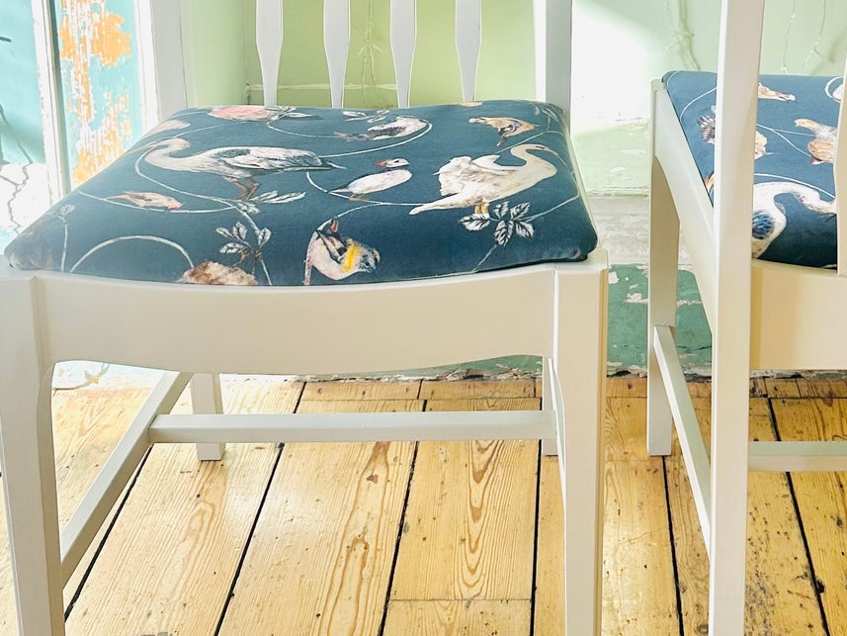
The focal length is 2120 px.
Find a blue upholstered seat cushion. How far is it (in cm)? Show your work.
Pixel: (324, 196)
Opposite edges: (7, 247), (577, 183)
Span in the image = √((577 − 7)² + (247 − 183)²) = 574 px
Real span ≈ 45.6 cm
Depth = focal length × real span ÷ span in the image = 2120 × 45.6 ÷ 574 = 168.4 cm
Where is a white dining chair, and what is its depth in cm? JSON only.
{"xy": [318, 199], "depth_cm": 169.0}
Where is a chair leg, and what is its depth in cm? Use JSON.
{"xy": [32, 510], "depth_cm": 165.0}
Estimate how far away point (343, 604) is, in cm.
192.0
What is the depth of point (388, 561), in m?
1.992
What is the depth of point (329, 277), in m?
1.629
